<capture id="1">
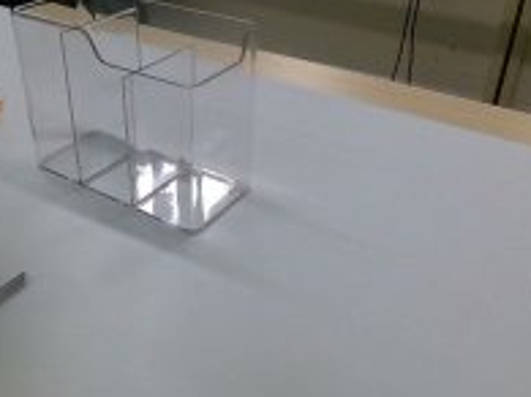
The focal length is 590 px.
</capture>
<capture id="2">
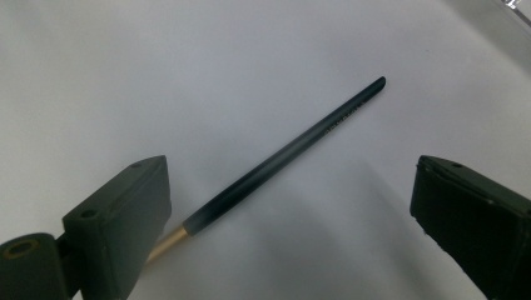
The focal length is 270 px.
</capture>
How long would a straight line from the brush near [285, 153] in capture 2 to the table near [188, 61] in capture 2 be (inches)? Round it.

3

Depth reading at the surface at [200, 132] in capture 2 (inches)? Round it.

5

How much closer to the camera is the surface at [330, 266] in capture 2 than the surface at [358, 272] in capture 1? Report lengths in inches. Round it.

7

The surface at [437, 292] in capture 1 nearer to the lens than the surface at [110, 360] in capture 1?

no

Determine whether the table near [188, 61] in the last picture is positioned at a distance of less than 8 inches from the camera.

yes

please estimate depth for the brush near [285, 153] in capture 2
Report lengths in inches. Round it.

5

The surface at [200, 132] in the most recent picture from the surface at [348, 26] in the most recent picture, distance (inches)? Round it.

4

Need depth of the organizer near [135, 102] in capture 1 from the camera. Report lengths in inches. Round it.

11

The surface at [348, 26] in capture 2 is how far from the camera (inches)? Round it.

5

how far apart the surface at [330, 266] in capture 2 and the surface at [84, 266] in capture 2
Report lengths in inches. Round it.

4

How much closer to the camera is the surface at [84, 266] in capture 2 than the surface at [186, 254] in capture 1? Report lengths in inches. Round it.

10

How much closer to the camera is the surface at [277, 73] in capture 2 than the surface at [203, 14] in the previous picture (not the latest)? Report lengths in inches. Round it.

7

